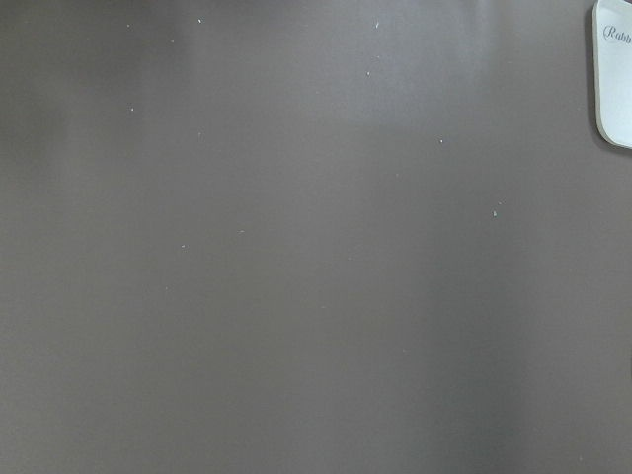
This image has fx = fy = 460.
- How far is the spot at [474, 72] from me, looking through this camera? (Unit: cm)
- Roughly 55.7 centimetres
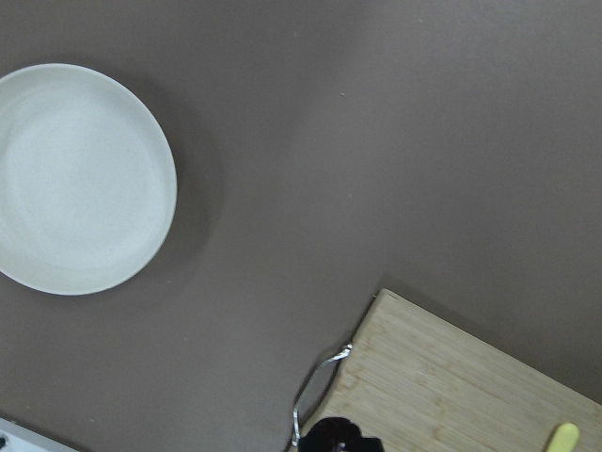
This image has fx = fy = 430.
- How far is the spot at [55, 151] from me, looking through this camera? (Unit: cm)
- Roughly 39.9 centimetres
